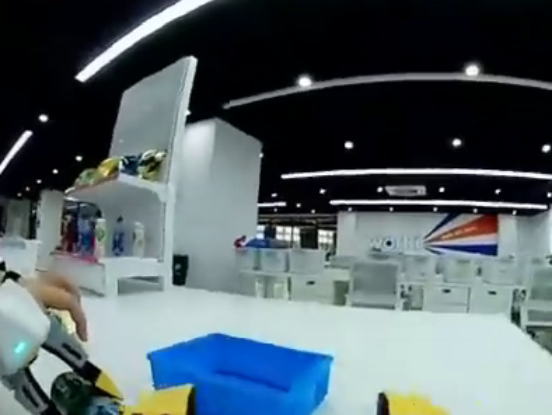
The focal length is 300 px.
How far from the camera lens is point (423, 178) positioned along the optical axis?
4878 mm

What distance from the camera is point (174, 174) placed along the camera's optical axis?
1.468 metres

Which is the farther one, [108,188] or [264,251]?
[264,251]

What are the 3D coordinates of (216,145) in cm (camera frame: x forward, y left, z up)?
(335.1, 68.8, 73.5)

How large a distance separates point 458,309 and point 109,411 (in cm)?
248.4

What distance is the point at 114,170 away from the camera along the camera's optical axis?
1.250 meters

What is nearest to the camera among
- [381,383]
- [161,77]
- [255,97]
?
[381,383]

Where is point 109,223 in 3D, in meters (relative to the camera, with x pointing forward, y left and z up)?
(1.510, 0.953, -0.063)

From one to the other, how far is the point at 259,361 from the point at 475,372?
1.403ft

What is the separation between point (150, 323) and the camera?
2.516 ft

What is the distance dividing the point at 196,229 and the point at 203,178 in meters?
0.559

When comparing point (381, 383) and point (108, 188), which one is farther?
point (108, 188)

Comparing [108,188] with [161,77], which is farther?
[161,77]

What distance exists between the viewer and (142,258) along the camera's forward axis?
1.275 m

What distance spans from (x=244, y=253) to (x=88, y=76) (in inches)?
96.70

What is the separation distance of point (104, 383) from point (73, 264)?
1.316m

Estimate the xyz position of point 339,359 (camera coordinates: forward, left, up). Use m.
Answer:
(0.557, -0.135, -0.320)

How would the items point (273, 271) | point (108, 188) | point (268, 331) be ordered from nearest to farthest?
point (268, 331) → point (108, 188) → point (273, 271)

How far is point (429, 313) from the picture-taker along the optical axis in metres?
0.985

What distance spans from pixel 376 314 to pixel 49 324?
40.37 inches

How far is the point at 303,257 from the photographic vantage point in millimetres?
2806

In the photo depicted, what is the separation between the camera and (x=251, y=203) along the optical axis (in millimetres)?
3958

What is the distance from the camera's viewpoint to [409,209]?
5007 millimetres
